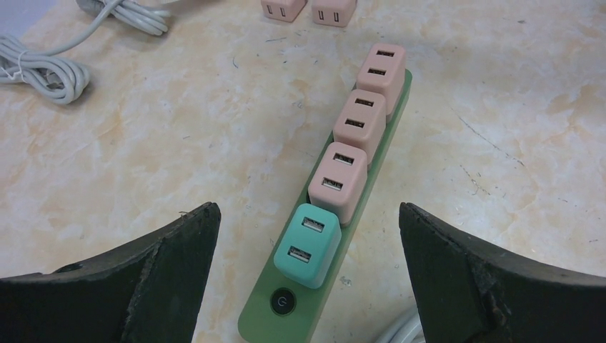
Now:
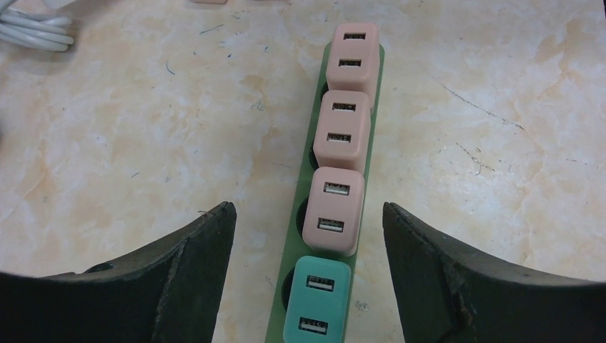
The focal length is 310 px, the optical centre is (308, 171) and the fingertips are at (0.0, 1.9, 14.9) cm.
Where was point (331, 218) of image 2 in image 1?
[334, 179]
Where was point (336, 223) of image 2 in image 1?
[337, 184]
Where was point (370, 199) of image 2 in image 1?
[375, 196]
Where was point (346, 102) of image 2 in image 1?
[367, 99]
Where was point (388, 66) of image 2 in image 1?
[414, 92]
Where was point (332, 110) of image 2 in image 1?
[355, 103]
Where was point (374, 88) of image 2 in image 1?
[395, 99]
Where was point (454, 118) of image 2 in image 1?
[462, 144]
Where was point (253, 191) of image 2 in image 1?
[277, 169]
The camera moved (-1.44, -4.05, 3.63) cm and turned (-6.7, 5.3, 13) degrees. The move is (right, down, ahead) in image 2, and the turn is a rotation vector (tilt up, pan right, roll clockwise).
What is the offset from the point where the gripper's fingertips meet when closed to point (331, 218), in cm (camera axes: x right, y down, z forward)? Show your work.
Match in image 1: (334, 179)
Lens distortion: small
Corrected for the turn = (334, 179) rotated by (6.7, -5.3, -13) degrees = (303, 140)
Parallax in y = 140 - 218 = -78 px
Pixels from centre = 140 - 171 = -31 px
Depth = (focal length * move down - pixels from centre * move ahead) / parallax = (310 * (-4.05) - (-31) * 3.63) / (-78) = (-1255.5 - (-112.53)) / (-78) = -1142.97 / (-78) = 14.7 cm
Right of the camera = (x - centre x) * depth / focal length = (331 - 308) * 14.7 / 310 = 1.1 cm
Down from the camera = (y - centre y) * depth / focal length = (218 - 171) * 14.7 / 310 = 2.2 cm
Offset = (right, down, depth) - fingertips = (1.1, 2.2, 14.7) - (0.0, 1.9, 14.9) = (1.1, 0.3, -0.2) cm
Between the fingers? yes
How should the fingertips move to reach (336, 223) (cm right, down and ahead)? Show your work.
Match in image 1: (337, 184)
Lens distortion: small
Corrected for the turn = (337, 184) rotated by (6.7, -5.3, -13) degrees = (307, 144)
Parallax in y = 144 - 223 = -79 px
Pixels from centre = 144 - 171 = -27 px
Depth = (focal length * move down - pixels from centre * move ahead) / parallax = (310 * (-4.05) - (-27) * 3.63) / (-79) = (-1255.5 - (-98.01)) / (-79) = -1157.49 / (-79) = 14.7 cm
Right of the camera = (x - centre x) * depth / focal length = (336 - 308) * 14.7 / 310 = 1.3 cm
Down from the camera = (y - centre y) * depth / focal length = (223 - 171) * 14.7 / 310 = 2.5 cm
Offset = (right, down, depth) - fingertips = (1.3, 2.5, 14.7) - (0.0, 1.9, 14.9) = (1.3, 0.6, -0.2) cm
Between the fingers? yes
